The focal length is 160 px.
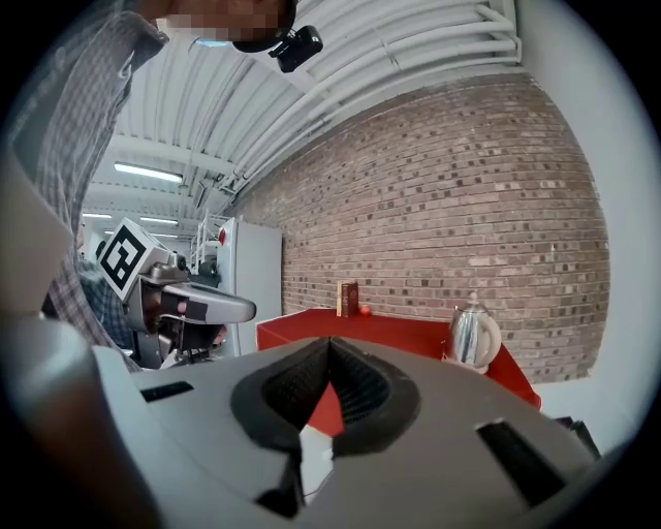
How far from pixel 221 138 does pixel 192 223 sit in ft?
10.644

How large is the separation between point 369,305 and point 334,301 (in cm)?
30.7

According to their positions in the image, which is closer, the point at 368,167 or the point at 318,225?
the point at 368,167

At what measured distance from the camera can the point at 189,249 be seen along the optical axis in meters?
3.835

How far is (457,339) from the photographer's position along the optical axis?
36.9 centimetres

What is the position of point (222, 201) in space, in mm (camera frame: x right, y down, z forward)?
(-2237, -1241, 2741)

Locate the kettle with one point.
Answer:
[474,336]

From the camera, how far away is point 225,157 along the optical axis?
1.915 metres

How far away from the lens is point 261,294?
1.399m

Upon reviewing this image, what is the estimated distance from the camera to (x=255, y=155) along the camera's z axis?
1652 mm

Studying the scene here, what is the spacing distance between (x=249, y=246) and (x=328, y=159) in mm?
1097

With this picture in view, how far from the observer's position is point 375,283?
1037 millimetres

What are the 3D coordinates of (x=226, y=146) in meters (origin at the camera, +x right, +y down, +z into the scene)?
(-1.496, -1.669, 1.692)

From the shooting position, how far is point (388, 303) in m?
0.970

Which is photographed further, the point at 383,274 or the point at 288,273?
the point at 288,273

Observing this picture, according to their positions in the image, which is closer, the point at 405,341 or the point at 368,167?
the point at 405,341

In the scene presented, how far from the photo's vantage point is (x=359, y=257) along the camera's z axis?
1.114 metres

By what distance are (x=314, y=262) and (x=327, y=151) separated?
1097 mm
